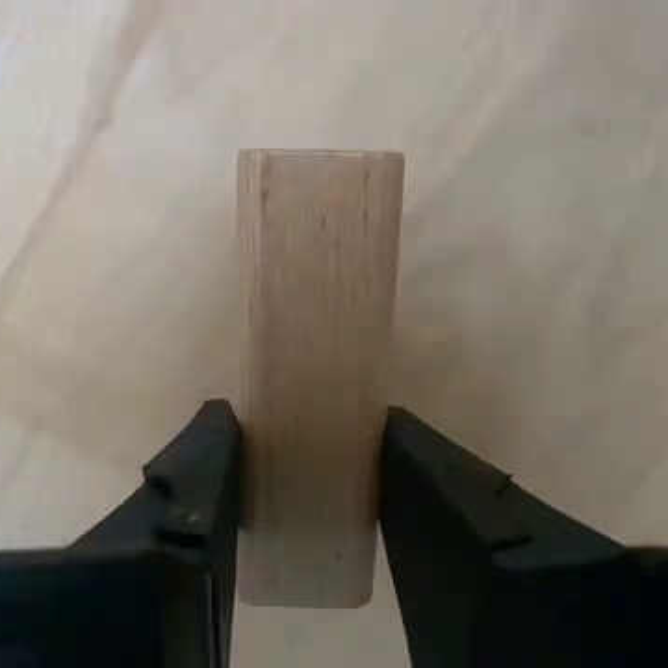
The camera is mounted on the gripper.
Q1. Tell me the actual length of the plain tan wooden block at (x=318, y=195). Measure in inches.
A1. 2.9 in.

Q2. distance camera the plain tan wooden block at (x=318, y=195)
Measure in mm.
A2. About 90 mm.

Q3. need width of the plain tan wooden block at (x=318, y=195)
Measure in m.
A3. Roughly 0.022 m.

